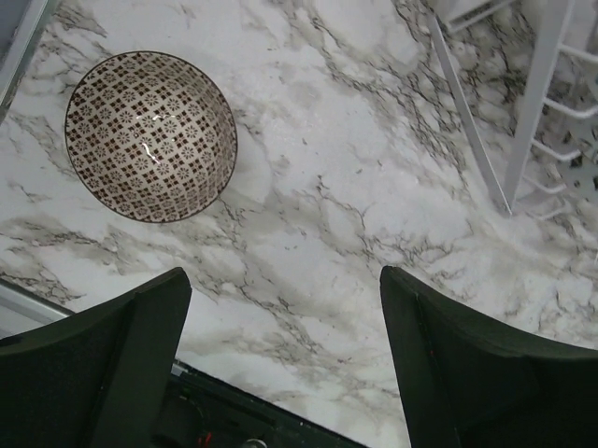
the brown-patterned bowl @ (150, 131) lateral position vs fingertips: left: 11.4cm
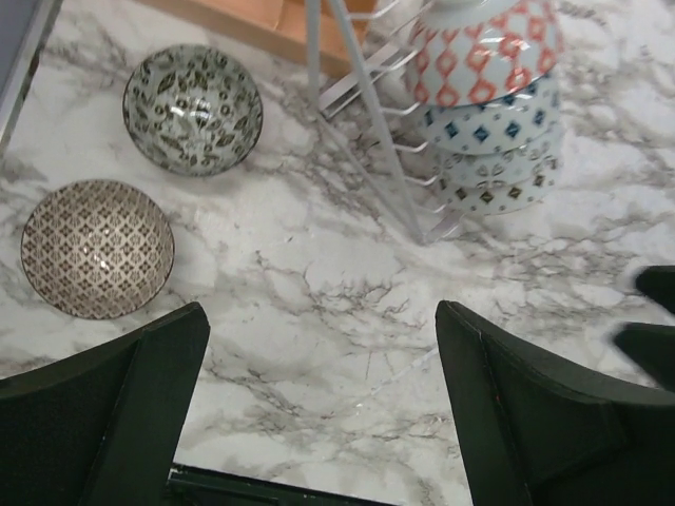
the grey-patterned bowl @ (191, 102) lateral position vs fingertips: left: 13.7cm
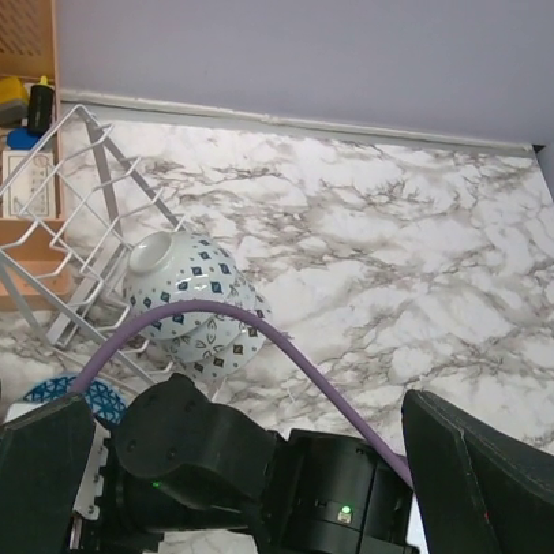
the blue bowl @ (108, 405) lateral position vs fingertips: left: 15.6cm
